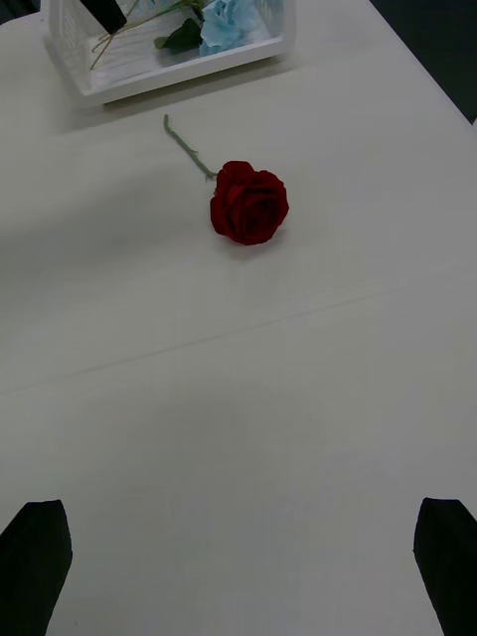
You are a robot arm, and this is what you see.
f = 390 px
Prompt: Find the depth of the spot at pixel <441, 160>. (Unit: cm) Digits only.
Response: 47.7

Prompt: depth of the spot at pixel <43, 157>
(Unit: cm) Digits only.
Response: 59.9

Prompt: What's the spatial distance between the spot at pixel <316, 25> and the spot at pixel <441, 160>? (Unit: cm) Digits only.
Response: 37.3

Prompt: When you look at this photo, can you tell me which of the two, the spot at pixel <217, 73> or the spot at pixel <411, 535>, is positioned farther away from the camera that took it?
Response: spot at pixel <217, 73>

